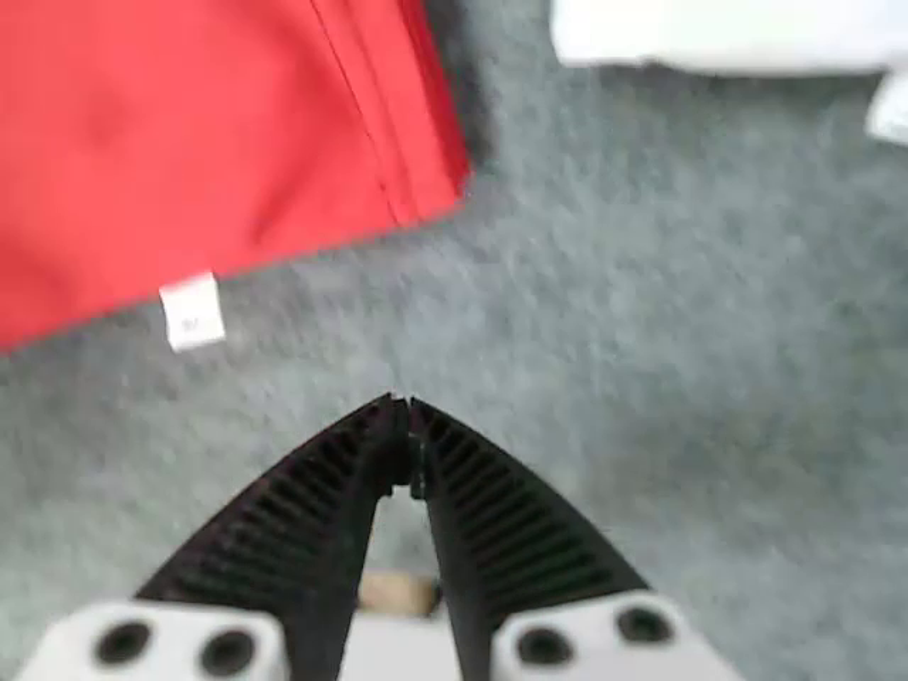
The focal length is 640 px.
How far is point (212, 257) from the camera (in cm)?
18.4
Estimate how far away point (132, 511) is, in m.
0.230
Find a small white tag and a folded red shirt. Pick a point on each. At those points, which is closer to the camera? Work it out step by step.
Small white tag: at (192, 309), depth ≈ 19.2 cm
Folded red shirt: at (186, 128), depth ≈ 16.8 cm
Comparison: 16.8 < 19.2
Closer: folded red shirt
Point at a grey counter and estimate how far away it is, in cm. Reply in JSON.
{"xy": [681, 327], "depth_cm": 18.3}
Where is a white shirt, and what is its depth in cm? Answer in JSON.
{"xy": [724, 33], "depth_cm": 12.5}
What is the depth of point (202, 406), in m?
0.208
